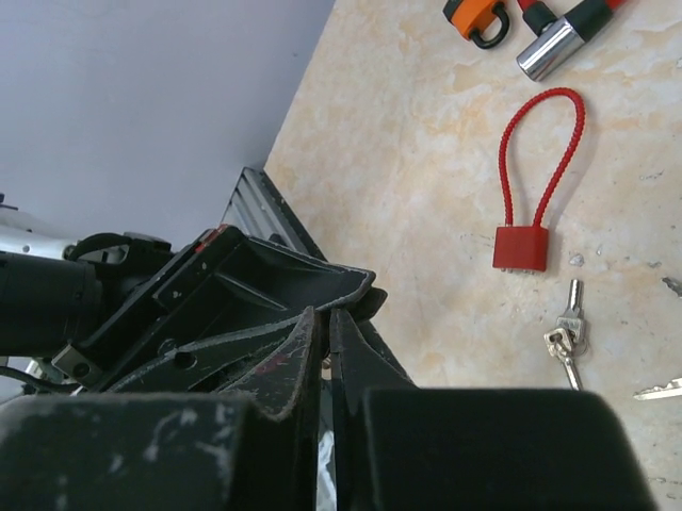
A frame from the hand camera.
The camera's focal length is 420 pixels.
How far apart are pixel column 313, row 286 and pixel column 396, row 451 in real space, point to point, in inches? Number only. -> 5.3
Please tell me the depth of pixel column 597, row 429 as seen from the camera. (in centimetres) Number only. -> 3.3
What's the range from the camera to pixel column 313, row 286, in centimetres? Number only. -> 16.5
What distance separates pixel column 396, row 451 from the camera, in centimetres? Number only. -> 3.1
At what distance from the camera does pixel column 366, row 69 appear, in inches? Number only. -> 20.0
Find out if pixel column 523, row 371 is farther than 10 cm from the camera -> Yes.
